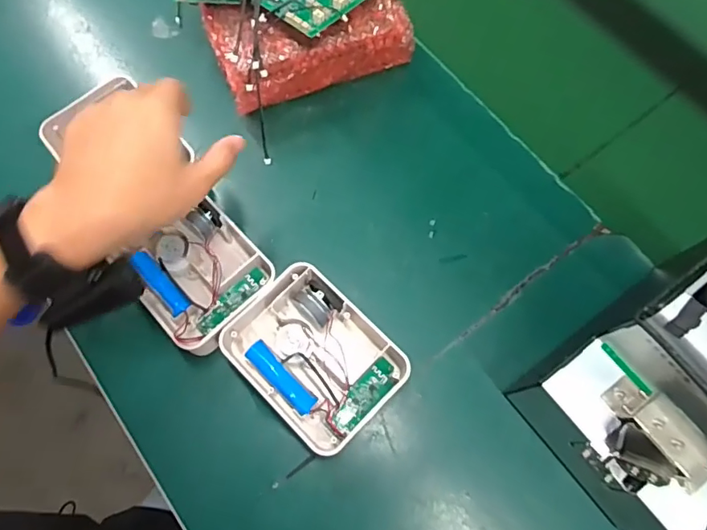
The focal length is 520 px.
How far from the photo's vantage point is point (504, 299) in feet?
1.509

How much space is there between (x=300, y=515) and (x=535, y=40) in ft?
2.000

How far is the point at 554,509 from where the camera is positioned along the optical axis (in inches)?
16.36

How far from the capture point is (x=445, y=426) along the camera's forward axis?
1.402 feet

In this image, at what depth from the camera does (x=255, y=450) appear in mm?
415

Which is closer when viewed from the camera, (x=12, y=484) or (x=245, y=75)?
(x=245, y=75)

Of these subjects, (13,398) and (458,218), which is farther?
(13,398)

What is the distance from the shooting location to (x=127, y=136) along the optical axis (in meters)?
0.324

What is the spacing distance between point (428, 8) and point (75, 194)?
0.566m

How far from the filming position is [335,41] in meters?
0.457

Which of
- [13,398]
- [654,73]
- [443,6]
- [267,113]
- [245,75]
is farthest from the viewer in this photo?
[13,398]

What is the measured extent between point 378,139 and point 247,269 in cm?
19.0

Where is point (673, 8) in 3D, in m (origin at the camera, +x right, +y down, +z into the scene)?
(0.477, -0.385, 0.815)

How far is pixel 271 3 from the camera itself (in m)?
0.433

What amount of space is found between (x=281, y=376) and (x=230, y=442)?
7.2 centimetres

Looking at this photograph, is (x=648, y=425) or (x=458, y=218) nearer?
(x=648, y=425)

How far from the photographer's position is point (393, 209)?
0.484 m

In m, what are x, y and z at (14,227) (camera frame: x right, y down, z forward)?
(-0.208, -0.023, 0.301)

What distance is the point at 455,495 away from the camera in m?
0.414

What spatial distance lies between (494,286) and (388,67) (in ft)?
0.802

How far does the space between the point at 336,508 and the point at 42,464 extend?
83.7cm

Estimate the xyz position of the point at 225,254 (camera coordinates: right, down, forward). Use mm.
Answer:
(-116, -10, 458)

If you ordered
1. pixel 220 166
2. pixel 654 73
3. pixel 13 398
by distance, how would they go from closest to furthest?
pixel 220 166
pixel 654 73
pixel 13 398
